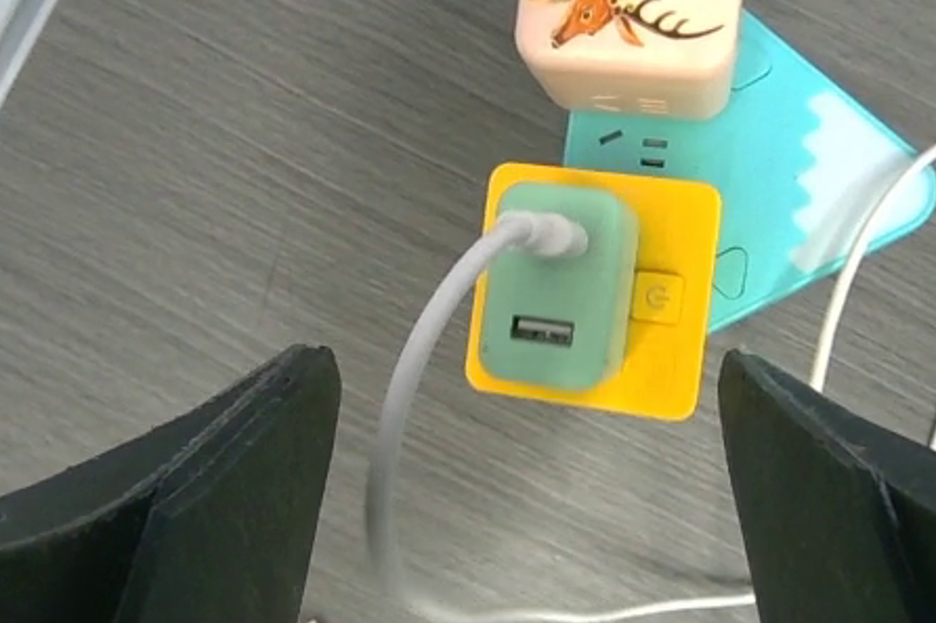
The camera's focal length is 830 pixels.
[request] Suppose the right side of the image were blacked out. Would the yellow cube socket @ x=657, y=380 be hidden?
[reply] yes
[request] Which side of the yellow cube socket would you tap to send it toward the middle of the picture, right or left?
[reply] right
